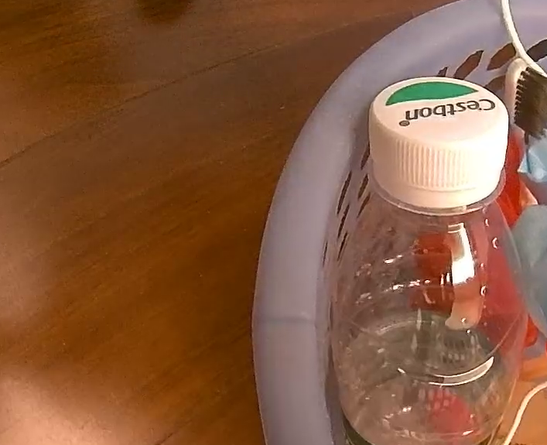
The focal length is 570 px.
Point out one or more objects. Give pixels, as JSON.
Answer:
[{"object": "clear plastic bottle", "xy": [425, 295]}]

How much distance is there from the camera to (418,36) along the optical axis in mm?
129

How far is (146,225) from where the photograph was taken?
0.812ft

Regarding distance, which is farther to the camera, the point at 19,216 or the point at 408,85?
the point at 19,216

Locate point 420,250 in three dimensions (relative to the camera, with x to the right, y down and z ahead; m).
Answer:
(0.030, 0.005, 0.117)

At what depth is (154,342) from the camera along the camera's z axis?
24.5cm

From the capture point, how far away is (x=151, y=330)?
0.24 meters

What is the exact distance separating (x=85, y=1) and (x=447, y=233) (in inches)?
7.95

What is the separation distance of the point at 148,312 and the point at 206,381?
0.143ft

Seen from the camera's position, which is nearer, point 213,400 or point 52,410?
point 52,410

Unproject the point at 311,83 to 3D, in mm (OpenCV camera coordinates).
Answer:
(19, -75, 301)

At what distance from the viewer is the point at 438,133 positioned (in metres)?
0.10

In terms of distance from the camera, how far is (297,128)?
0.964ft

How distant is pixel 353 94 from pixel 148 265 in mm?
152

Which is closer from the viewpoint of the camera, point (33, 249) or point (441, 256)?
point (441, 256)

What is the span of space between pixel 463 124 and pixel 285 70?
20.1 cm

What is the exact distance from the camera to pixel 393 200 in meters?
0.11

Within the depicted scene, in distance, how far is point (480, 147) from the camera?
101mm
